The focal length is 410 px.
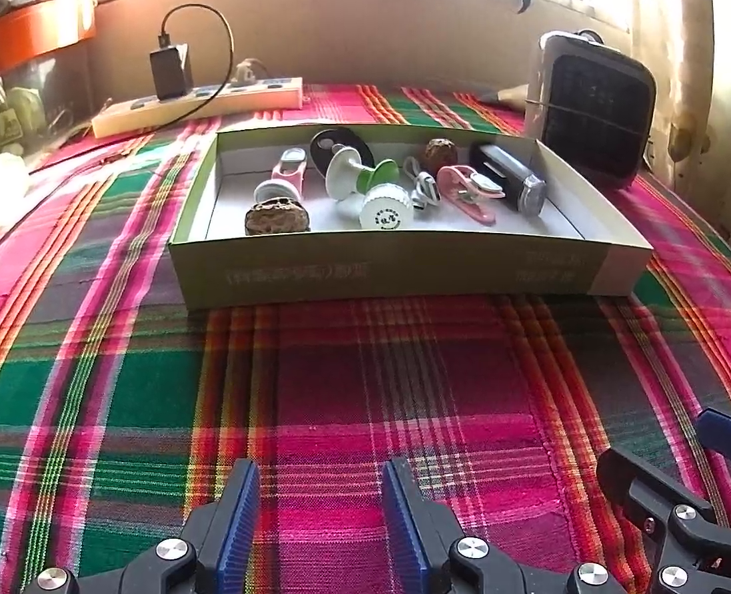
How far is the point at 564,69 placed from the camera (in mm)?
274

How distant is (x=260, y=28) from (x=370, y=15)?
0.163 m

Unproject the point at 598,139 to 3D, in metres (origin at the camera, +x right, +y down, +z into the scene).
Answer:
(0.202, -0.143, 0.297)

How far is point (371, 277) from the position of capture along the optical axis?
0.171 m

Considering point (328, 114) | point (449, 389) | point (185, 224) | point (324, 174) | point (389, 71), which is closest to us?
point (449, 389)

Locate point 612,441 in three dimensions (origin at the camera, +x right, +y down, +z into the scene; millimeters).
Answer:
(100, 52, 135)

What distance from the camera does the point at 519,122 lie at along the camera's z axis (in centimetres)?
46.5

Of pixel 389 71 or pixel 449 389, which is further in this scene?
pixel 389 71

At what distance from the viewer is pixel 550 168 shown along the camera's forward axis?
0.896 feet

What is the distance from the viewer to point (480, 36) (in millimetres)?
539

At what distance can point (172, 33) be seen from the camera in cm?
48.8

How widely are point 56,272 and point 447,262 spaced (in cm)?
21.4

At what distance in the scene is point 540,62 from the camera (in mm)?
286

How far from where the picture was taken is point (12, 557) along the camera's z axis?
0.078 metres

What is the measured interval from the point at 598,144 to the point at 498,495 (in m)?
0.314

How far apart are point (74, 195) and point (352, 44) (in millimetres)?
462

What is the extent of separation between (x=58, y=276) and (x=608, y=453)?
0.916 feet

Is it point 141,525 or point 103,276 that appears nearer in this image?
point 141,525

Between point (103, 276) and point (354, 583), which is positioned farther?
point (103, 276)

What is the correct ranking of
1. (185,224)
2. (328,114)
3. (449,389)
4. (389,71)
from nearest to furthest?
(449,389) < (185,224) < (328,114) < (389,71)

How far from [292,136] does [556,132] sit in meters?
0.218

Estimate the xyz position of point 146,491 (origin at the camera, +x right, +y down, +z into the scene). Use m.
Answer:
(-0.071, 0.061, 0.108)

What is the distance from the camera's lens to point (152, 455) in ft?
0.387
